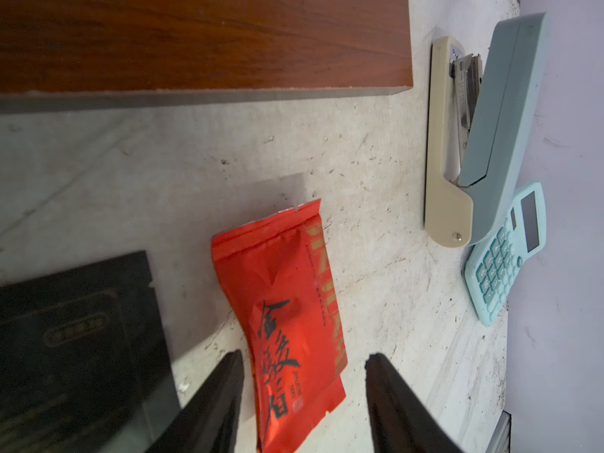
Counting only the direction the gripper points, the red foil sachet at (284, 306) is ahead of the jaw tips by 2 centimeters.
In the gripper's own frame, the red foil sachet at (284, 306)'s up/down displacement from the approach line is 1 centimeter up.
Taken left-right from the claw, the red foil sachet at (284, 306) is located 1 centimeter left.
